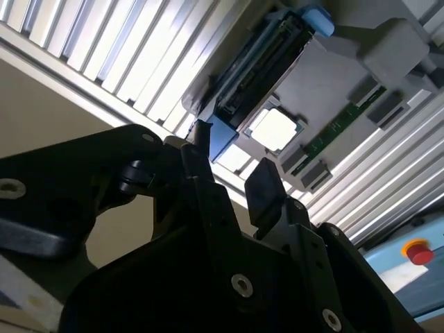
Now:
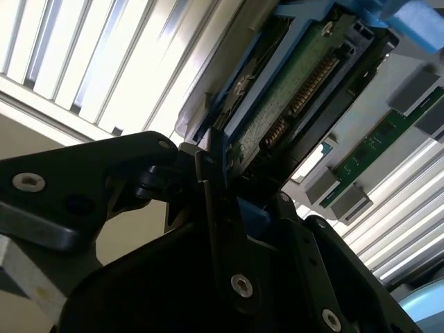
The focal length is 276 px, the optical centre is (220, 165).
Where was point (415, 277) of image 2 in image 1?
[372, 242]
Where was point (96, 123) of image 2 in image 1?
[114, 93]
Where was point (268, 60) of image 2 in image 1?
[250, 44]
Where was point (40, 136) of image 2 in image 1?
[66, 102]
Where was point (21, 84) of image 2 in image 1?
[56, 58]
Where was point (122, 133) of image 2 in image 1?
[134, 104]
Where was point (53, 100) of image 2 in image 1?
[80, 73]
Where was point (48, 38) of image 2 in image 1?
[83, 22]
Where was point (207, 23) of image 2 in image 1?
[209, 18]
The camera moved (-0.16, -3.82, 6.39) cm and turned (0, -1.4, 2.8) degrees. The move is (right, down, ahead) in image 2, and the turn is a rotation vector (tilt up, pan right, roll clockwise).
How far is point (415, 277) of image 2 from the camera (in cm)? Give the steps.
In image 1: (372, 242)
Lens distortion: small
With the camera's turn undone = (372, 242) rotated by (0, 1.4, -2.8) degrees = (385, 235)
Disparity in y = 235 - 277 = -42 px
Pixels from centre = 235 - 165 = 70 px
Depth = (focal length * move down - pixels from centre * move ahead) / disparity = (276 * (-3.82) - 70 * 6.39) / (-42) = (-1054.32 - 447.3) / (-42) = -1501.62 / (-42) = 35.8 cm
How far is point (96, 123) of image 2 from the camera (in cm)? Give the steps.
In image 1: (114, 93)
Lens distortion: small
With the camera's turn undone = (114, 93) rotated by (0, 1.4, -2.8) degrees = (118, 99)
Disparity in y = 99 - 123 = -24 px
Pixels from centre = 99 - 165 = -66 px
Depth = (focal length * move down - pixels from centre * move ahead) / disparity = (276 * (-3.82) - (-66) * 6.39) / (-24) = (-1054.32 - (-421.74)) / (-24) = -632.58 / (-24) = 26.4 cm
